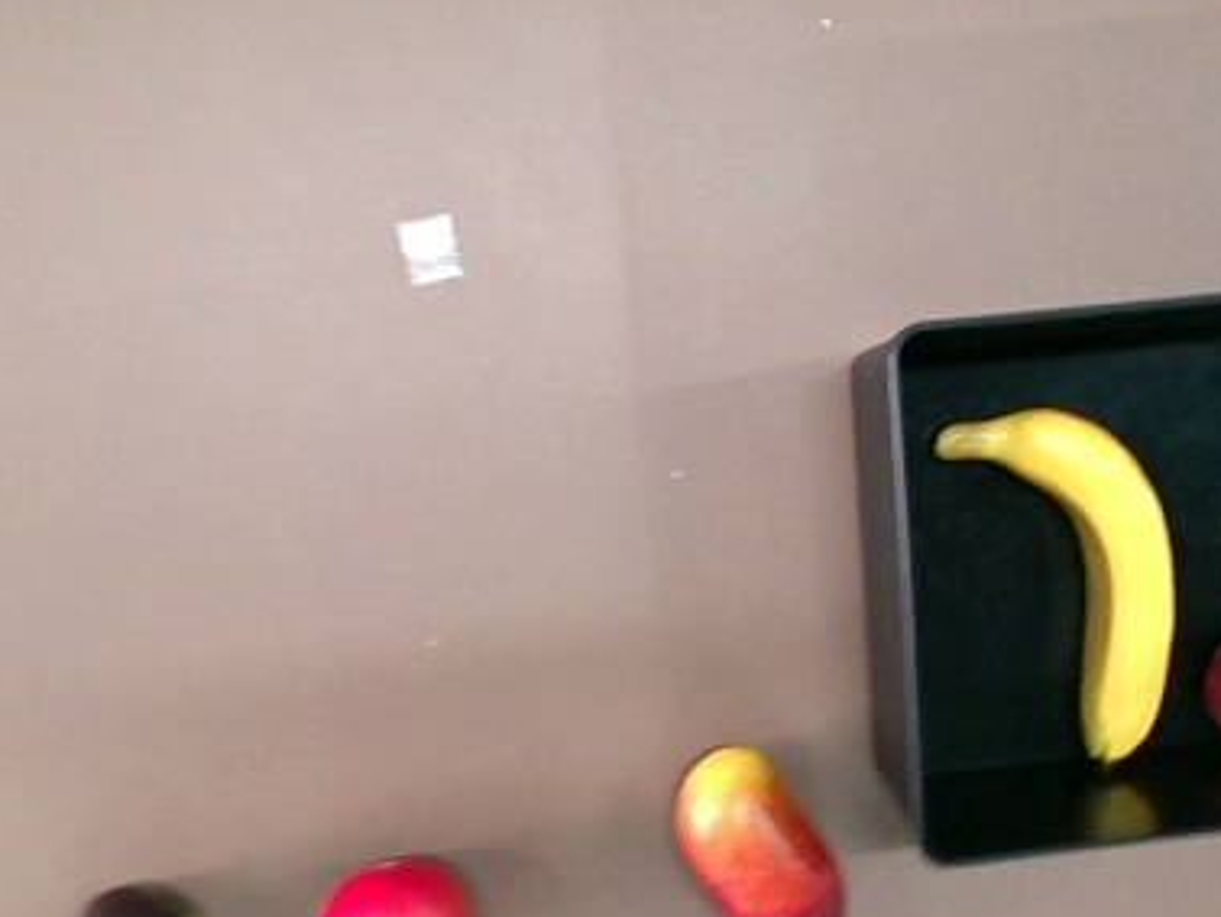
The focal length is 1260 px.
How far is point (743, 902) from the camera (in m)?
0.607
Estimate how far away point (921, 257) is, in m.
0.610
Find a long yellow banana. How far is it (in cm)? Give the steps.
Position in the image: (1060, 452)
Endpoints: (1017, 414), (1161, 700)
Apparent size = sqrt((1161 - 1017)**2 + (700 - 414)**2) = 320 px
Real size ~ 16.3 cm
Depth = focal length * real size / apparent size = 1260 * 16.3 / 320 = 64.2 cm
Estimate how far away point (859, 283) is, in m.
0.611
